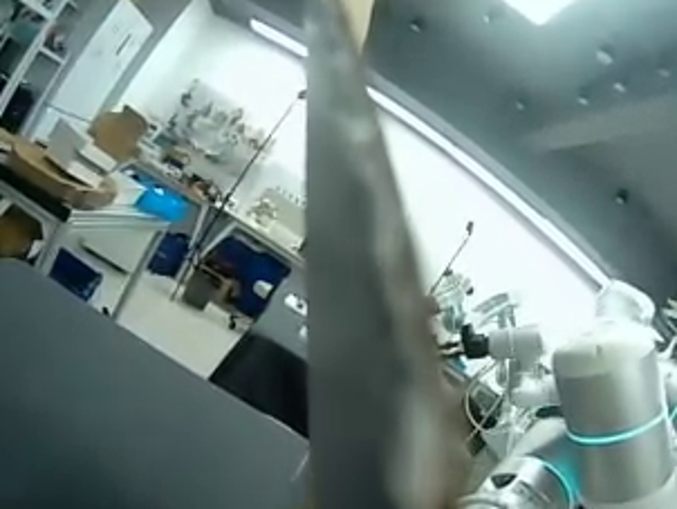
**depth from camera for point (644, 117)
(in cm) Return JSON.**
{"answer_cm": 265.5}

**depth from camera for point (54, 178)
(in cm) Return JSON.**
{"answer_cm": 116.2}

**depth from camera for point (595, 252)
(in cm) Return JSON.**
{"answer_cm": 467.7}

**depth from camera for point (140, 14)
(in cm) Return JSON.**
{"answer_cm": 353.6}

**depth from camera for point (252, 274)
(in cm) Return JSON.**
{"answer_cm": 418.9}

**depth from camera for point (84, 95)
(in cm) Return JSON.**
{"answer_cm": 351.4}

